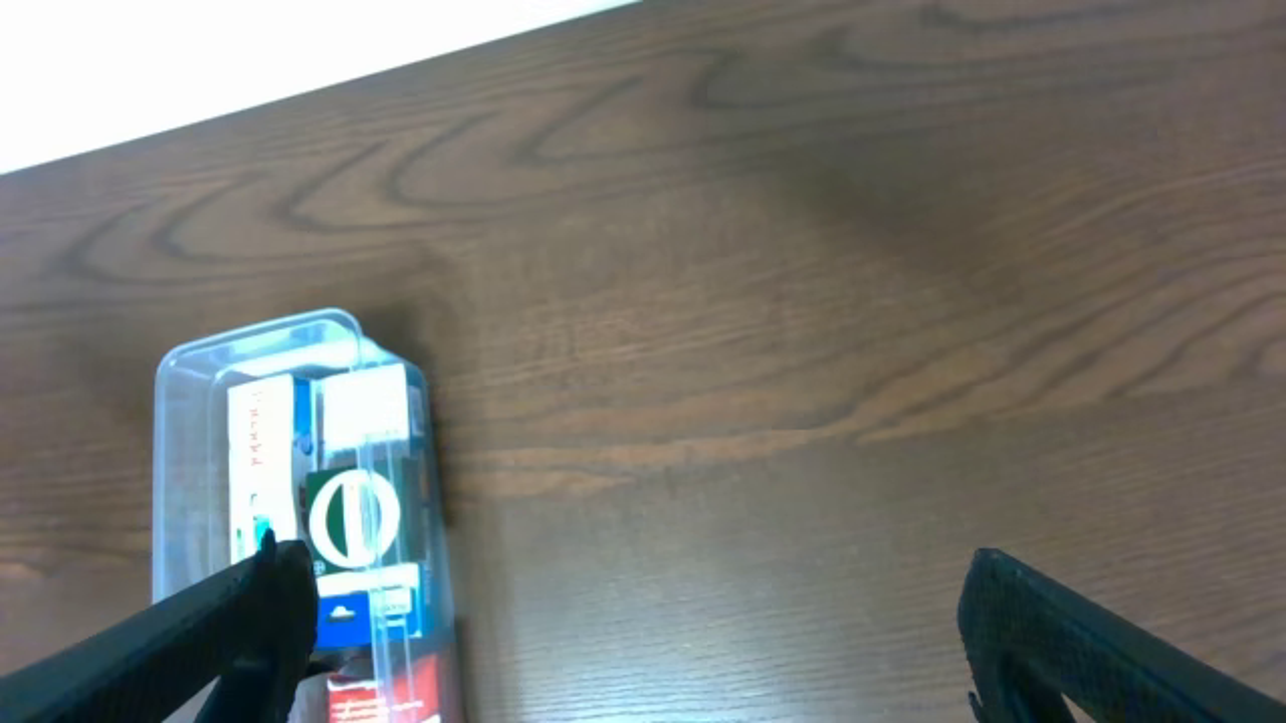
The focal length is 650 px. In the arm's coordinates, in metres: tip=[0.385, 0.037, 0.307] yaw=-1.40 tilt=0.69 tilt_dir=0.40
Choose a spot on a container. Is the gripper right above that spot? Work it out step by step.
Container: pixel (292, 442)
Spot straight below the gripper: (737, 538)
Error right in the image ≈ -0.265 m
Error up in the image ≈ 0.055 m
Image right, in the arm's axes = (cos(yaw), sin(yaw)) = (cos(-1.40), sin(-1.40)) = (0.170, -0.985)
Image up, in the arm's axes = (-sin(yaw), cos(yaw)) = (0.985, 0.170)
Move = error right × image right + error up × image up = -0.265 × (0.170, -0.985) + 0.055 × (0.985, 0.170) = (0.009, 0.270) m
Target = tip + move = (0.385, 0.037) + (0.009, 0.270) = (0.394, 0.307) m
Length of the move = √(0.009² + 0.270²) = 0.270 m
Lined up (within 0.02 m)? 0.270 ≥ 0.02, so no
